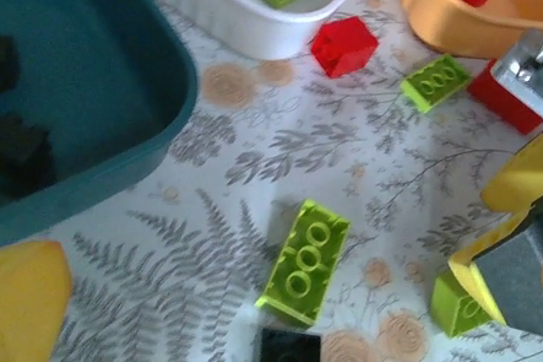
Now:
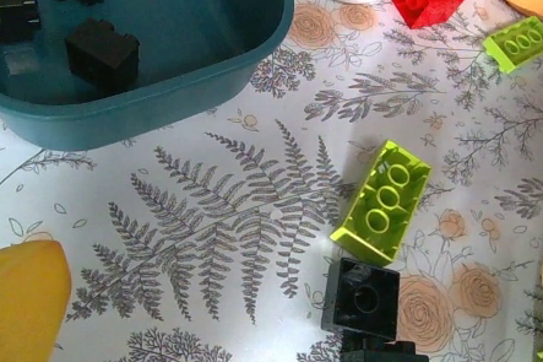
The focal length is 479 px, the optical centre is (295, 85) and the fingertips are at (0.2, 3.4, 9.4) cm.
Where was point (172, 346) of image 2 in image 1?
out of view
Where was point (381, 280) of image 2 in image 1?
[303, 345]
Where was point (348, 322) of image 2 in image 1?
out of view
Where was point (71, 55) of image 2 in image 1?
out of view
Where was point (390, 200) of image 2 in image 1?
[311, 260]
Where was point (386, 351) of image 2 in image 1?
out of view
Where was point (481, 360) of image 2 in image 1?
out of view
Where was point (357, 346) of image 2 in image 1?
out of view
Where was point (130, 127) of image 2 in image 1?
[47, 218]
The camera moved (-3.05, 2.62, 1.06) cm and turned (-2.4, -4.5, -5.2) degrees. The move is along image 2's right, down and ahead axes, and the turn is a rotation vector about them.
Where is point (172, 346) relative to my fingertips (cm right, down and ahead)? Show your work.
In image 1: out of view, so can't triangulate
Depth ~ 21.4 cm
Right of the camera ~ -5.6 cm
Down from the camera ~ 11.8 cm
From the fingertips = (right, down, depth) - fingertips = (-5.6, 11.8, 21.4) - (0.2, 3.4, 9.4) = (-5.8, 8.4, 12.0) cm
Between the fingers? no
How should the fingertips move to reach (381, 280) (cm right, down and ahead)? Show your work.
In image 1: (303, 345)
Lens distortion: small
With the camera's turn undone = (303, 345) rotated by (2.4, 4.5, 5.2) degrees = (318, 322)
Parallax in x = 318 - 381 = -63 px
Pixels from centre = 318 - 295 = 23 px
Depth = (focal length * move right - pixels from centre * move ahead) / parallax = (479 * (-3.05) - 23 * 1.06) / (-63) = (-1460.95 - 24.38) / (-63) = -1485.33 / (-63) = 23.6 cm
Right of the camera = (x - centre x) * depth / focal length = (381 - 295) * 23.6 / 479 = 4.2 cm
Down from the camera = (y - centre y) * depth / focal length = (280 - 85) * 23.6 / 479 = 9.6 cm
From the fingertips = (right, down, depth) - fingertips = (4.2, 9.6, 23.6) - (0.2, 3.4, 9.4) = (4.0, 6.2, 14.2) cm
Between the fingers? no
